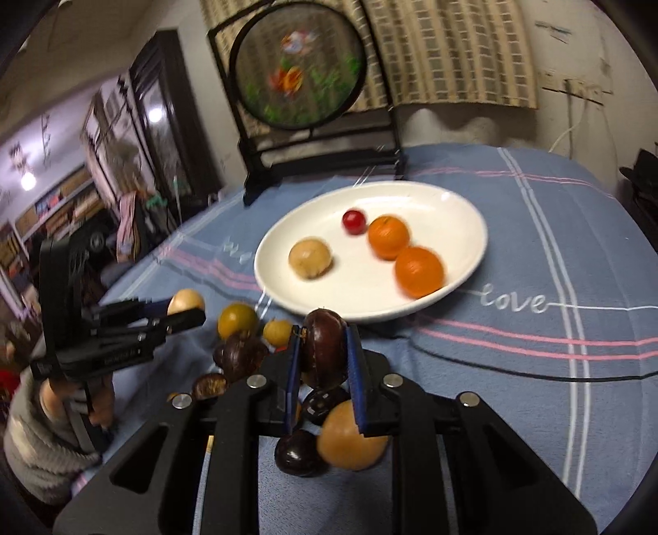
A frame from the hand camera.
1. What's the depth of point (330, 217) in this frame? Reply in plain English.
Roughly 36.1cm from the viewpoint.
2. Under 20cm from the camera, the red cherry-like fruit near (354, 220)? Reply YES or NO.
NO
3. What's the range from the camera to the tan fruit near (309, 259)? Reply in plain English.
25.5cm.
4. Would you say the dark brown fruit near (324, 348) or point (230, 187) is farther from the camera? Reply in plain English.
Point (230, 187), it's more distant.
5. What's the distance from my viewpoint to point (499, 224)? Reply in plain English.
Depth: 25.0cm.
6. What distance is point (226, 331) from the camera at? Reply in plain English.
It's roughly 21.5cm from the lens.
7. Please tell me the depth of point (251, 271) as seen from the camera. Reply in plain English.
Somewhere near 32.1cm.
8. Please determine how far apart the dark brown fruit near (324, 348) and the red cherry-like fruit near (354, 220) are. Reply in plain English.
Around 21.7cm.
